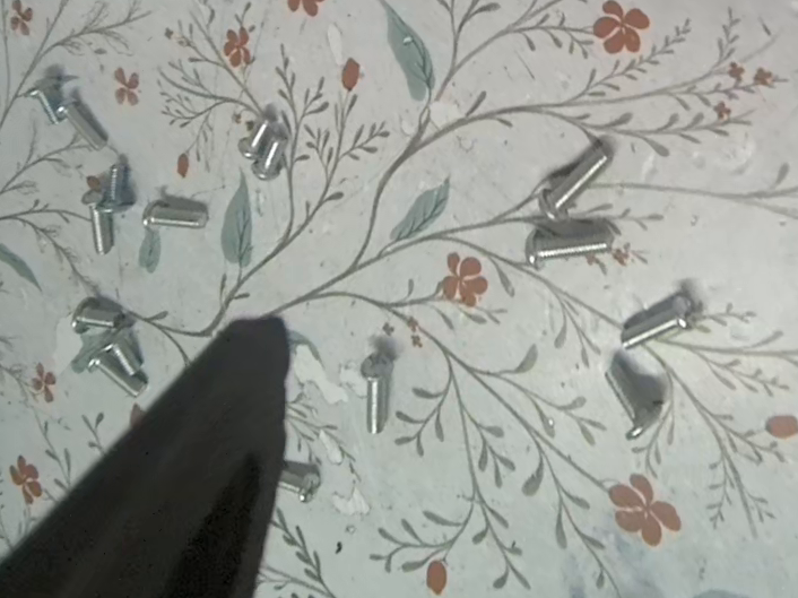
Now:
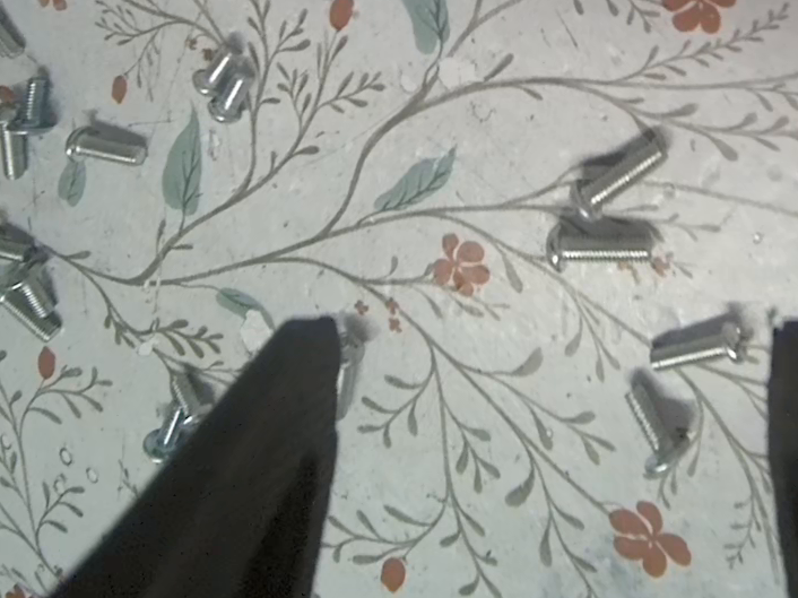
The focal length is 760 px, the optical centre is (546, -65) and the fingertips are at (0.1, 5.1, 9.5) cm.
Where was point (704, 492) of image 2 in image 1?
[683, 458]
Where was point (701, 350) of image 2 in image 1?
[659, 325]
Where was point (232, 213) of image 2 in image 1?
[278, 260]
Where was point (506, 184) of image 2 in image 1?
[492, 203]
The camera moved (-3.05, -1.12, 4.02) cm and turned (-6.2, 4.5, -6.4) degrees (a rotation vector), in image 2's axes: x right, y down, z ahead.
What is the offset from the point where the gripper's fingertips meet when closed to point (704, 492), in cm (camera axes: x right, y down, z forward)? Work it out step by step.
In image 1: (683, 458)
Lens distortion: small
Corrected for the turn = (683, 458) rotated by (6.2, -4.5, 6.4) degrees = (565, 349)
Shift in y = 349 - 492 = -143 px
Pixels from centre = 349 - (-65) = 414 px
Depth = (focal length * move down - pixels from centre * move ahead) / shift = (760 * (-1.12) - 414 * 4.02) / (-143) = (-851.2 - 1664.28) / (-143) = -2515.48 / (-143) = 17.6 cm
Right of the camera ≈ 3.7 cm
Down from the camera ≈ 12.1 cm
From the fingertips = (right, down, depth) - fingertips = (3.7, 12.1, 17.6) - (0.1, 5.1, 9.5) = (3.6, 7.0, 8.1) cm
Between the fingers? no
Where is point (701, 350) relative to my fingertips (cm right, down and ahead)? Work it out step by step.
In image 1: (659, 325)
Lens distortion: small
Corrected for the turn = (659, 325) rotated by (6.2, -4.5, 6.4) degrees = (557, 230)
Shift in x = 557 - 701 = -144 px
Pixels from centre = 557 - 546 = 11 px
Depth = (focal length * move right - pixels from centre * move ahead) / shift = (760 * (-3.05) - 11 * 4.02) / (-144) = (-2318 - 44.22) / (-144) = -2362.22 / (-144) = 16.4 cm
Right of the camera ≈ 3.4 cm
Down from the camera ≈ 8.4 cm
From the fingertips = (right, down, depth) - fingertips = (3.4, 8.4, 16.4) - (0.1, 5.1, 9.5) = (3.3, 3.3, 6.9) cm
Between the fingers? no
